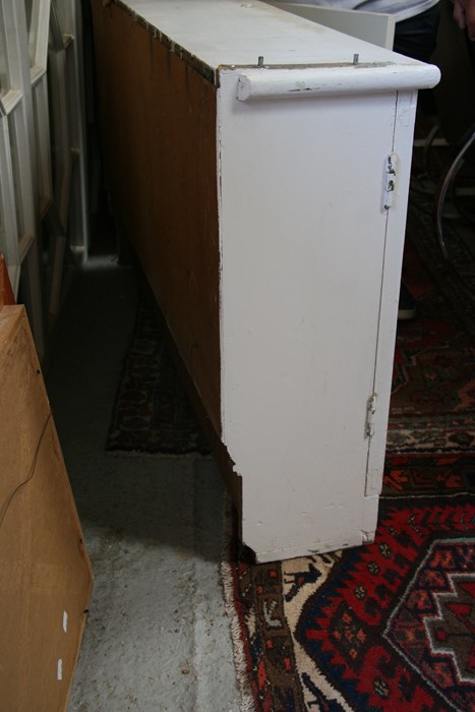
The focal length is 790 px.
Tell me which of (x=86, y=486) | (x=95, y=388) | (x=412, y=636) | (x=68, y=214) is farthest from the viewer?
(x=68, y=214)

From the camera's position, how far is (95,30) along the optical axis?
7.43 feet

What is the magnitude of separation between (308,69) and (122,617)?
33.6 inches

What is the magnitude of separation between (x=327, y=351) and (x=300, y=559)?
39 cm

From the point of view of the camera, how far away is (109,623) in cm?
123

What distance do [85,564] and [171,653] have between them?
203 millimetres

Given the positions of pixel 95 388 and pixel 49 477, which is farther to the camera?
pixel 95 388

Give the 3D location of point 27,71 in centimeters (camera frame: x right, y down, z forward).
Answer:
(-43, -58, 162)

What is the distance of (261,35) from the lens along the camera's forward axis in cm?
127

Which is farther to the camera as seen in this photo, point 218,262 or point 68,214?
point 68,214

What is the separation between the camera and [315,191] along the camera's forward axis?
1.08 meters

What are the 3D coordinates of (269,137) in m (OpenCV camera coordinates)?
(0.04, -0.28, 1.03)

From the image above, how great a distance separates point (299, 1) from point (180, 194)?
0.76m

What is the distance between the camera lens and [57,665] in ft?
3.43

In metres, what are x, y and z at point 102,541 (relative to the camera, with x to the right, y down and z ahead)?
(-0.24, 0.33, 1.40)

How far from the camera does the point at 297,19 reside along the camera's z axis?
146 cm

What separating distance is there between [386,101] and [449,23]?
1.57m

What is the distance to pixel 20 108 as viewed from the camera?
1.56m

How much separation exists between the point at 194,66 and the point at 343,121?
0.71ft

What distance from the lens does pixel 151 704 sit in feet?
3.60

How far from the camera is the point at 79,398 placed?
1839mm

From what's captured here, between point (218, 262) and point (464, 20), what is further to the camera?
point (464, 20)

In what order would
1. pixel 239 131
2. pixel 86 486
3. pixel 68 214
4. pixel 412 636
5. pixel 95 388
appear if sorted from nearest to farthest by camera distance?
pixel 239 131 < pixel 412 636 < pixel 86 486 < pixel 95 388 < pixel 68 214
